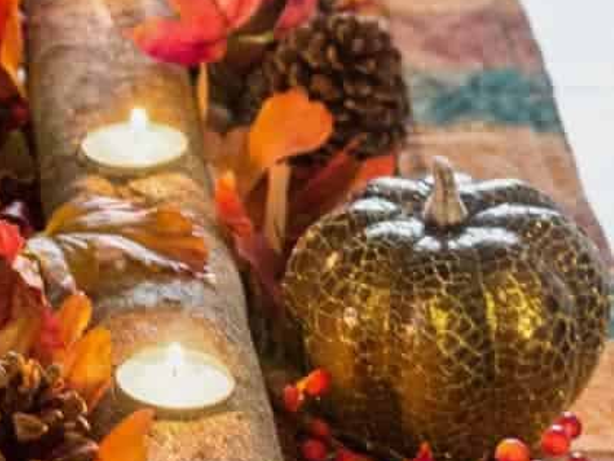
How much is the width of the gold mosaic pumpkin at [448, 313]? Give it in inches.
Roughly 4.1 inches.
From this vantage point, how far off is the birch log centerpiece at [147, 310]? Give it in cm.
It's roughly 108.2 centimeters from the lens.
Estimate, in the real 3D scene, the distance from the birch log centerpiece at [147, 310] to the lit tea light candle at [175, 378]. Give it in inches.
That's roughly 1.6 inches.
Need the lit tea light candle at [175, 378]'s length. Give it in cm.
Best guess, 3.8 centimeters.
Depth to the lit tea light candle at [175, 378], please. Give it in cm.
The lit tea light candle at [175, 378] sits about 104.7 centimeters away.
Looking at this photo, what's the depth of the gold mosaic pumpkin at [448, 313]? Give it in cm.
Approximately 105.5 centimeters.
